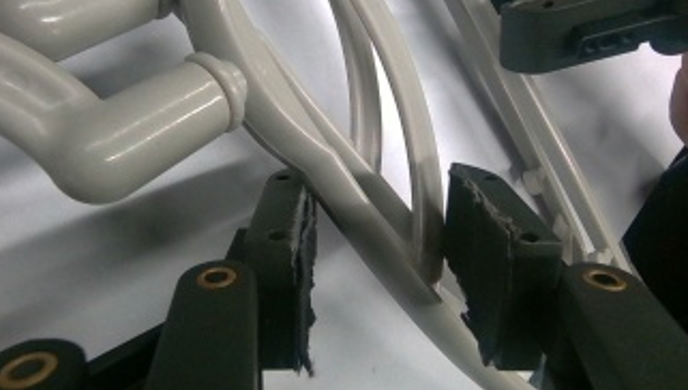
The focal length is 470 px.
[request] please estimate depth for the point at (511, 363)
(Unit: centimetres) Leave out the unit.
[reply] 7.4
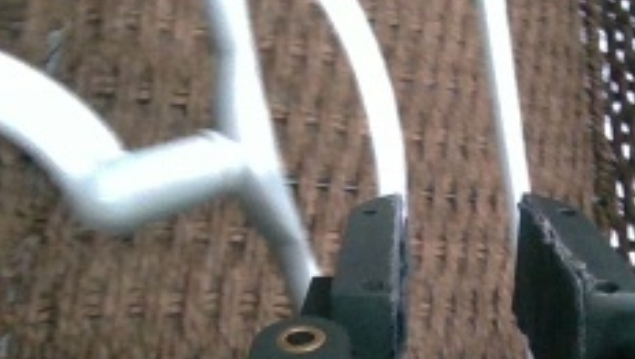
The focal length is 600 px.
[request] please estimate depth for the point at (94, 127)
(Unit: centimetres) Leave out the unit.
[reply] 10.4
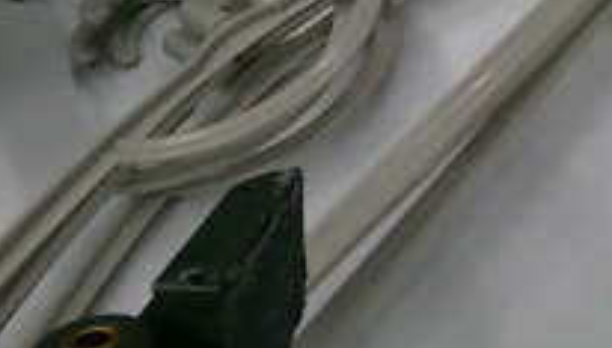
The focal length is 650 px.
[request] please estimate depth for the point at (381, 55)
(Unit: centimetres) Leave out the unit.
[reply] 24.9
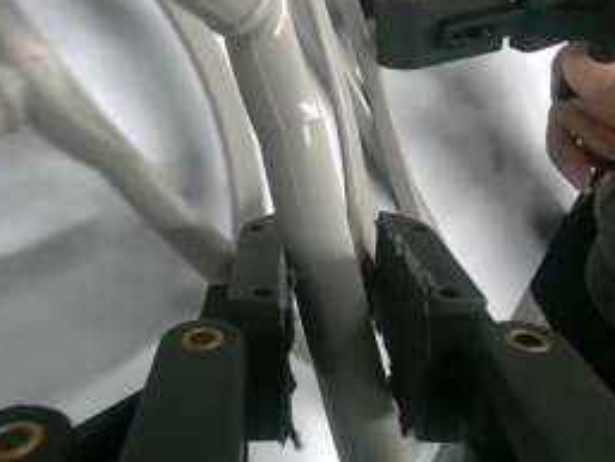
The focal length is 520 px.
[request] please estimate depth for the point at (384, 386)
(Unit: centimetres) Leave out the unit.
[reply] 9.2
